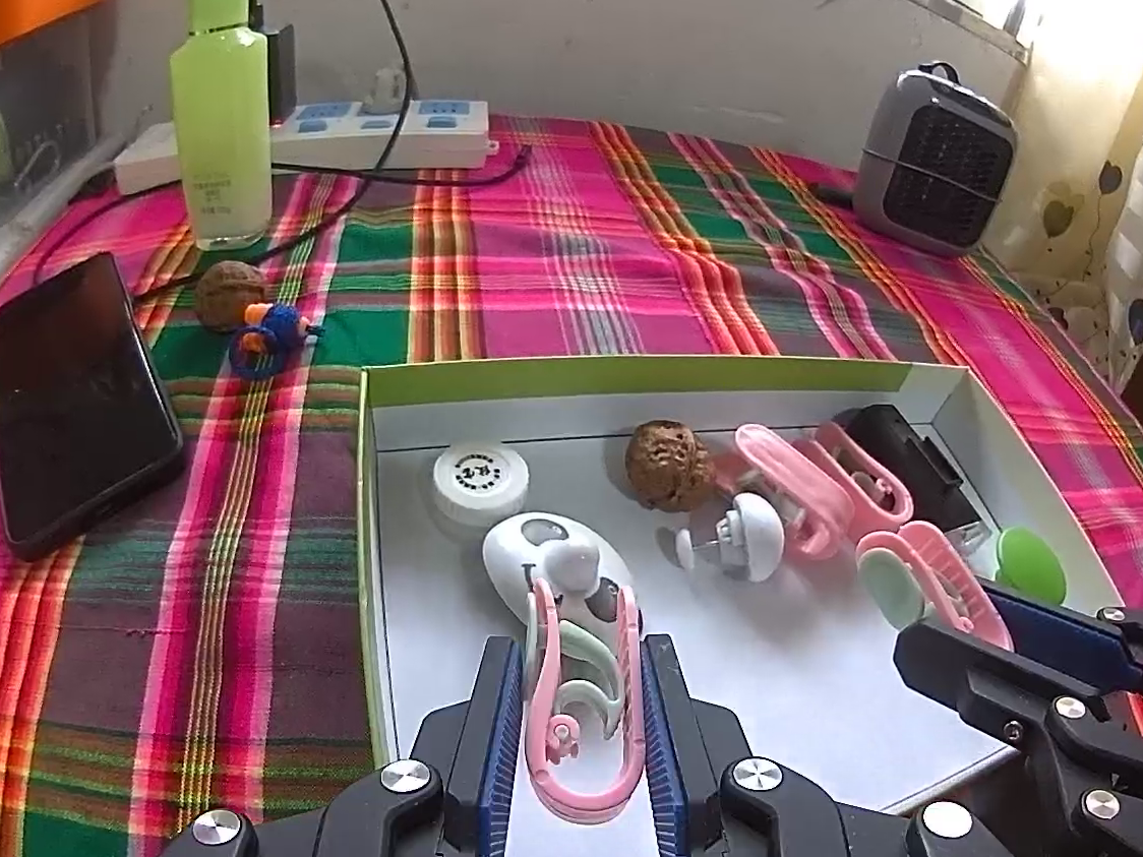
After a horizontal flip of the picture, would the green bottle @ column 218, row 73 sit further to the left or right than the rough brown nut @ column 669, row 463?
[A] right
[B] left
[A] right
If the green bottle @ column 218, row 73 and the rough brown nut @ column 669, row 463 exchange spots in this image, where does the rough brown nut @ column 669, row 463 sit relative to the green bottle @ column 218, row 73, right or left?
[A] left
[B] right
[A] left
